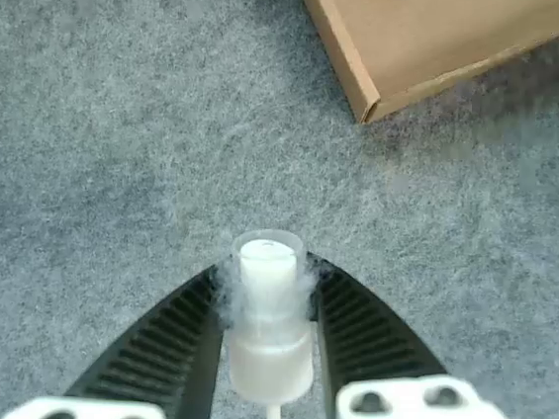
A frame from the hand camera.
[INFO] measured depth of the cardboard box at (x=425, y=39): 211 millimetres
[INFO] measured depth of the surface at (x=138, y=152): 224 millimetres
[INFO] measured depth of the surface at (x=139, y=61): 223 millimetres
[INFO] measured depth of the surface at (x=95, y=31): 225 millimetres
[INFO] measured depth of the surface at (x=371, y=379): 83 millimetres
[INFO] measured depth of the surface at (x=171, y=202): 223 millimetres
